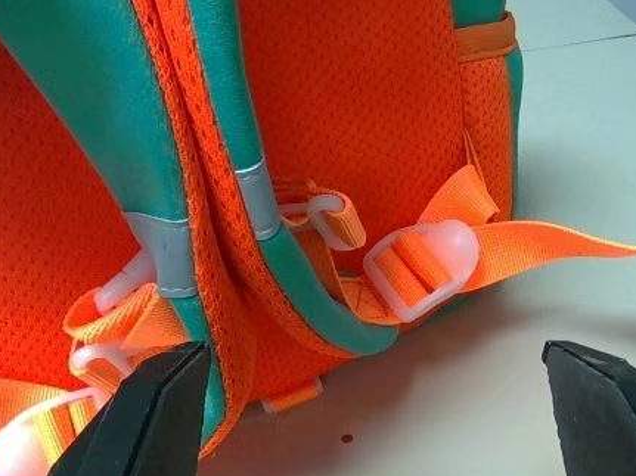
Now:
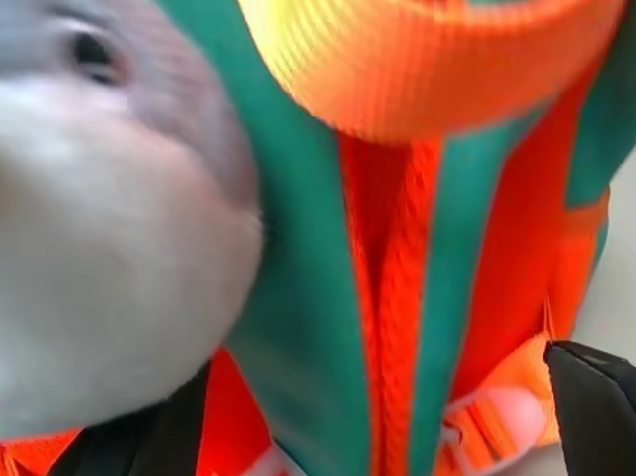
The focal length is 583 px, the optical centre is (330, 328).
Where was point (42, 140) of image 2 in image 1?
out of view
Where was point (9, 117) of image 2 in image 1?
out of view
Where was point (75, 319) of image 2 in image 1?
out of view
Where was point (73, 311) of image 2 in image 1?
out of view
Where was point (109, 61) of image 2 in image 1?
out of view
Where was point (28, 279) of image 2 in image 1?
out of view
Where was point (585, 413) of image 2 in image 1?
on the gripper
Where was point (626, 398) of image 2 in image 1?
on the gripper
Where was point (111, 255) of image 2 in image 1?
out of view
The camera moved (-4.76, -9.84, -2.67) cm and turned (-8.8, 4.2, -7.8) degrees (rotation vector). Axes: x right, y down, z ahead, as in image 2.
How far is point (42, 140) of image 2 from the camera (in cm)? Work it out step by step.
Same point in image 1: out of view, so can't triangulate
Depth by eye ≈ 6.1 cm
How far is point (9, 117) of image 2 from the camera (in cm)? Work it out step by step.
Same point in image 1: out of view, so can't triangulate
Depth by eye ≈ 6.0 cm
